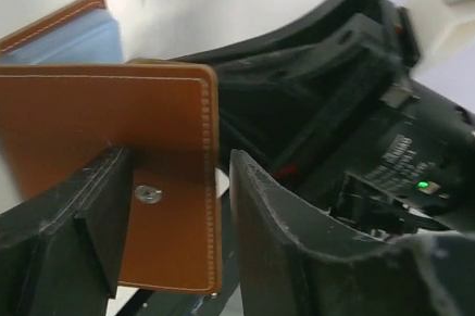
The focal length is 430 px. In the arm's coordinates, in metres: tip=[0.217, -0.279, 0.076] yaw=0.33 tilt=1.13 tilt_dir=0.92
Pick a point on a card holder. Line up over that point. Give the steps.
Card holder: at (62, 97)
Where the gripper would land: (173, 148)
Gap right in the picture ≈ -0.019 m
Gap up in the picture ≈ 0.019 m
Picture right, in the arm's axes = (cos(yaw), sin(yaw)) = (cos(0.33), sin(0.33)) = (0.946, 0.324)
Picture up, in the arm's axes = (-sin(yaw), cos(yaw)) = (-0.324, 0.946)
Move = gap right × picture right + gap up × picture up = -0.019 × (0.946, 0.324) + 0.019 × (-0.324, 0.946) = (-0.024, 0.012) m
Goal = tip + move = (0.217, -0.279) + (-0.024, 0.012) = (0.193, -0.267) m
Distance to move = √((-0.024)² + 0.012²) = 0.027 m
Already lined up (within 0.02 m)? 0.027 ≥ 0.02, so no
